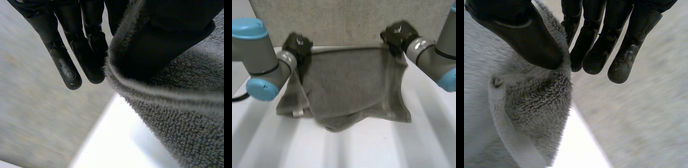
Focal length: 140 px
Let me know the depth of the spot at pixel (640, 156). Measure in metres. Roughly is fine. Around 0.52 m.
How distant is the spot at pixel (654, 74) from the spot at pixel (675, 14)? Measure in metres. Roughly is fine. ~0.22 m
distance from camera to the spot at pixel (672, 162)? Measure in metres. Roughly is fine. I'd say 0.48 m.
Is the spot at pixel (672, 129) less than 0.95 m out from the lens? Yes
